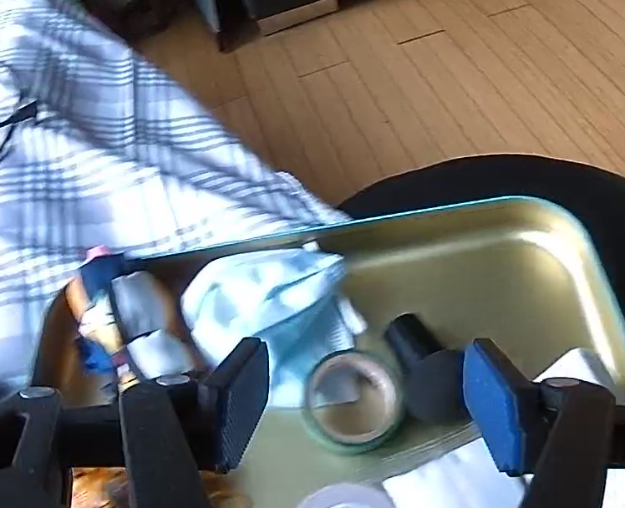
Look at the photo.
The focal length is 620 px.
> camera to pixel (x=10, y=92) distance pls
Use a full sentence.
In camera coordinates, pixel (x=10, y=92) has a depth of 51.1 centimeters.
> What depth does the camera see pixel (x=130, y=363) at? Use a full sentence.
The depth of pixel (x=130, y=363) is 29.4 centimeters.
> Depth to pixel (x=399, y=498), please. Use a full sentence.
Pixel (x=399, y=498) lies at roughly 24.9 centimeters from the camera.
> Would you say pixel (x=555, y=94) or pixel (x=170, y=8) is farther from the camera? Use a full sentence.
From the camera's viewpoint, the farther of pixel (x=555, y=94) and pixel (x=170, y=8) is pixel (x=170, y=8).
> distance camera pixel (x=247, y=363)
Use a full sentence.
Pixel (x=247, y=363) lies at roughly 12.1 centimeters from the camera.
